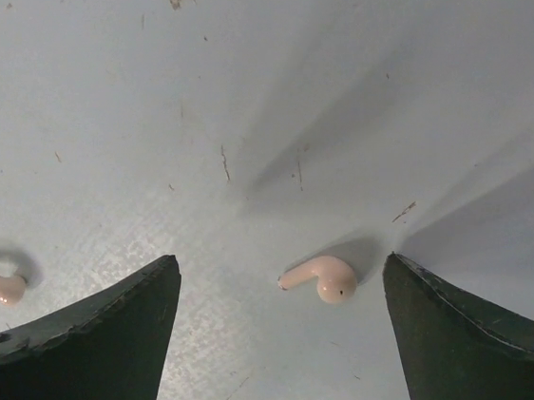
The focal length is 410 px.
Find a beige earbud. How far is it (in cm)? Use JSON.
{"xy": [337, 284], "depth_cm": 15.8}
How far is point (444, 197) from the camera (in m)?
0.14
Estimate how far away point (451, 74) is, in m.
0.12
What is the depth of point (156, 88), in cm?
15.1
